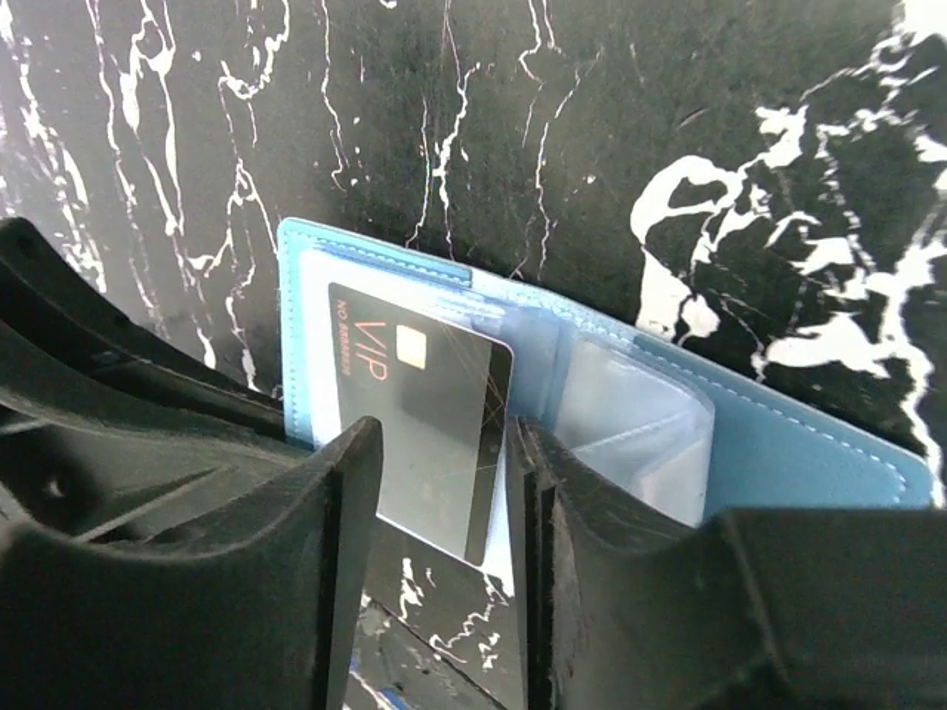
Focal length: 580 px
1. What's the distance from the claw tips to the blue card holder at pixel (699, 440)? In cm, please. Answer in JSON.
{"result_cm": 6.2}
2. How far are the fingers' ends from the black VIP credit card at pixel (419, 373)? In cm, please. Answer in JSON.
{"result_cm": 1.5}
